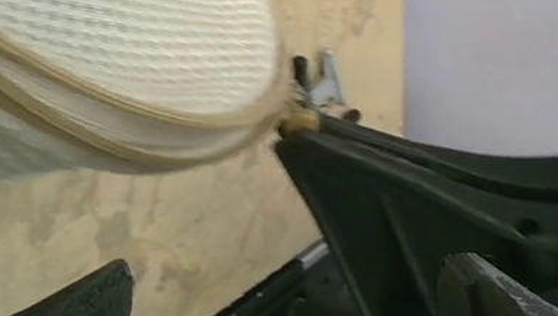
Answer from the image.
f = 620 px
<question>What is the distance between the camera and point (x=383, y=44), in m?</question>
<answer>Its depth is about 0.601 m.</answer>
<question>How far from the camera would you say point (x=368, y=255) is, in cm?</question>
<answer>21.0 cm or so.</answer>
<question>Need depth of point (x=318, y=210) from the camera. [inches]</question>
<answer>The depth is 8.1 in.</answer>
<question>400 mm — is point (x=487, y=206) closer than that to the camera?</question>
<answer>yep</answer>
